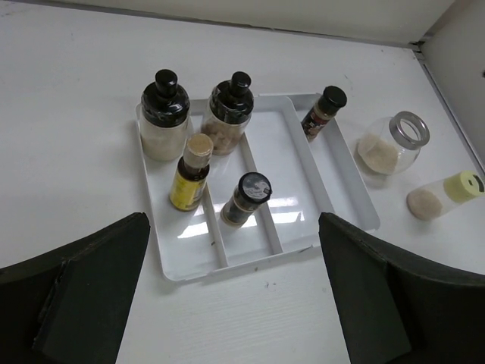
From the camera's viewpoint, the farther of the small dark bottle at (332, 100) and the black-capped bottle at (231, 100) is the small dark bottle.
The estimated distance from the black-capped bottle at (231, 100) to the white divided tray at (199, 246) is 8 inches.
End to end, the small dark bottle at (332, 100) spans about 4 inches.
